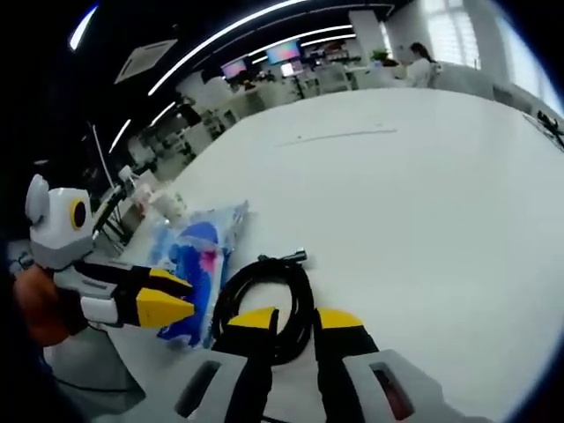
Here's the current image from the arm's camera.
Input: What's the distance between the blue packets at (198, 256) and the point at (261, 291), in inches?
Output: Approximately 3.9 in.
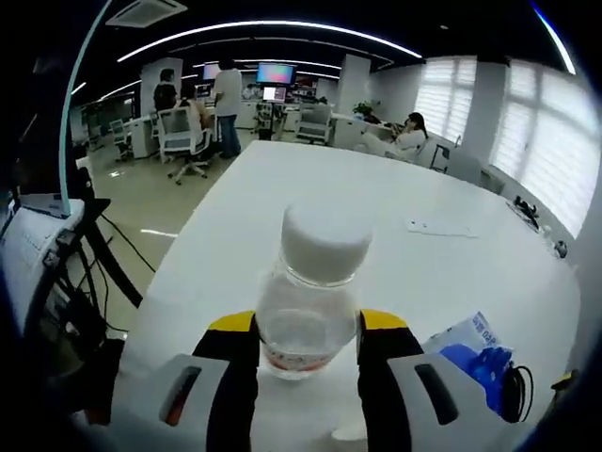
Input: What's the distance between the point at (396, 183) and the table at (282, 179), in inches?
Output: Approximately 15.2 in.
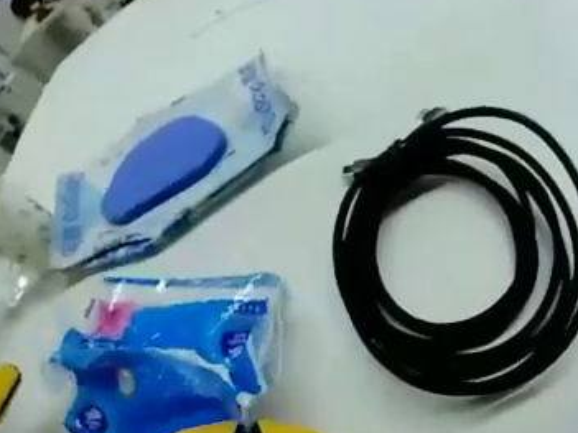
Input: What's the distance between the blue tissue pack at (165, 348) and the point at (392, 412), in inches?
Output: Approximately 3.6 in.
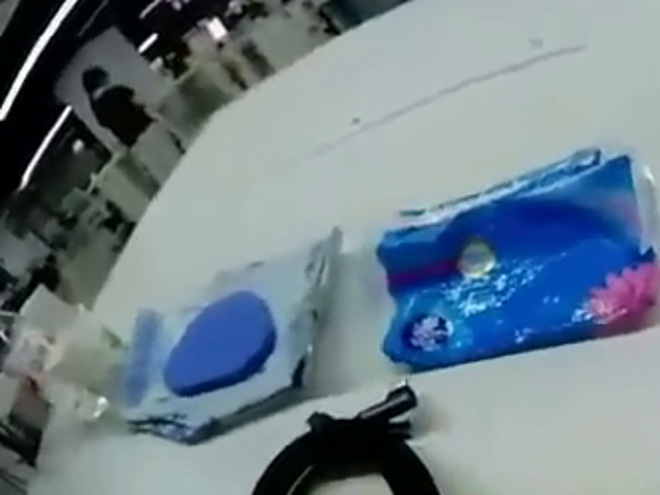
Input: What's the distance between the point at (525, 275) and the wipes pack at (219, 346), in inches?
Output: Approximately 7.8 in.
